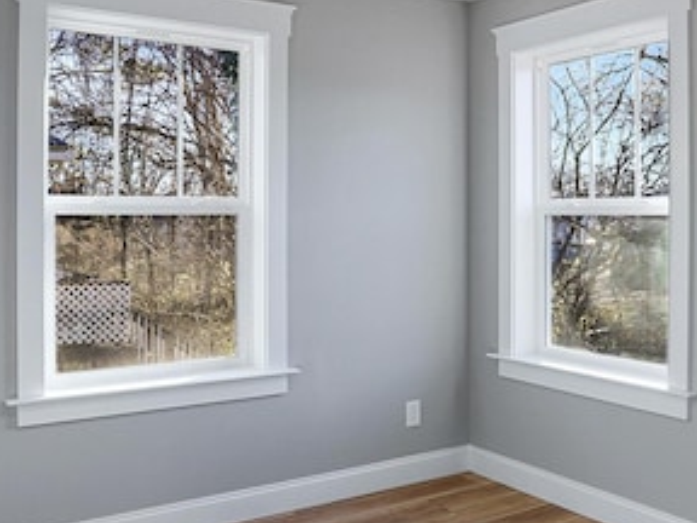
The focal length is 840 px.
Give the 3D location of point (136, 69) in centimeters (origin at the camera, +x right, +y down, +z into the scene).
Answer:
(-88, -81, 356)

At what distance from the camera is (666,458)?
3.33 metres

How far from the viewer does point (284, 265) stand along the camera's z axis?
3.82 m

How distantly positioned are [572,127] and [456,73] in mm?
703

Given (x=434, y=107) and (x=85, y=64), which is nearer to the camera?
(x=85, y=64)

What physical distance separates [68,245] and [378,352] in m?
1.51

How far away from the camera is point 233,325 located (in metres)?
3.87

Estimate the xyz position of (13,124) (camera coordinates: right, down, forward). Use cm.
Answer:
(-124, -51, 323)

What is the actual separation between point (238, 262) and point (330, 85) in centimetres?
92

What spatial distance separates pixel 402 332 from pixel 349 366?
34cm

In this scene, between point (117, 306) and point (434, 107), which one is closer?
point (117, 306)

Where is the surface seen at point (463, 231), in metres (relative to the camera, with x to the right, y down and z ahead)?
(0.60, -0.16, 4.36)

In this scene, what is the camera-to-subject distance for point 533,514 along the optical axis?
147 inches

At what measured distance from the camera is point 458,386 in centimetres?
437

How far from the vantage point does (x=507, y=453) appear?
164 inches

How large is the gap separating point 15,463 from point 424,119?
7.78ft

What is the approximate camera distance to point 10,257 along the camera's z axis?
10.6 feet

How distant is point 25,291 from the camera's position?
3.26 m

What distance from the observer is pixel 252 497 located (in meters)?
3.77

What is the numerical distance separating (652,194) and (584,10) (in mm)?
861
